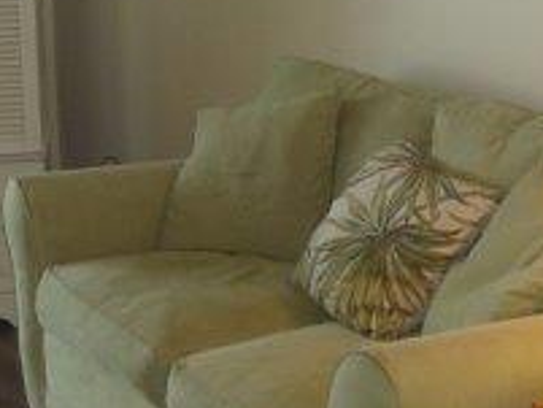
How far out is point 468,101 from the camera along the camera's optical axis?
3.30 metres

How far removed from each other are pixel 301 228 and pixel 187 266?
28 cm

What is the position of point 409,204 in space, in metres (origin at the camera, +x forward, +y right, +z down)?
(3.02, 0.28, 0.00)

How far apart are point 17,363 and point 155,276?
3.50 feet

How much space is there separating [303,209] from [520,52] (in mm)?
616

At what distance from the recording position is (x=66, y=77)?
5.59 m

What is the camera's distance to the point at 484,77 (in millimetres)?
3581

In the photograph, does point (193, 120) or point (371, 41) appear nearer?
point (371, 41)

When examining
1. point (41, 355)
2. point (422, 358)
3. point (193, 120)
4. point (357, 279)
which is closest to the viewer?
point (422, 358)

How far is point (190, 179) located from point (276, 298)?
517 millimetres

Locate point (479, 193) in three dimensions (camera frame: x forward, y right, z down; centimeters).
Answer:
(299, 41, -2)

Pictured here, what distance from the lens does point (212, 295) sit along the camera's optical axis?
323 cm

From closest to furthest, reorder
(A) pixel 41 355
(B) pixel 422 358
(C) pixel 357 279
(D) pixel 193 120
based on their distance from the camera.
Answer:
(B) pixel 422 358 → (C) pixel 357 279 → (A) pixel 41 355 → (D) pixel 193 120

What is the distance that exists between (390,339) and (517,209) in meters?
0.38

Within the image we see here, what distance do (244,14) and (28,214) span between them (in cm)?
120

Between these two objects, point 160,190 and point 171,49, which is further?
point 171,49

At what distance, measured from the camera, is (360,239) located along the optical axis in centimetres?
307

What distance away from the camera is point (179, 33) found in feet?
15.9

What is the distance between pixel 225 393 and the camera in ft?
9.10

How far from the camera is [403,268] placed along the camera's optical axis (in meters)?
2.99

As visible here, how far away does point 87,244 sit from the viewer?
3619 millimetres

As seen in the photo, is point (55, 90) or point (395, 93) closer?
point (395, 93)

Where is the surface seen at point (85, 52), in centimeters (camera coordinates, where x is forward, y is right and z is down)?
(548, -68, -55)
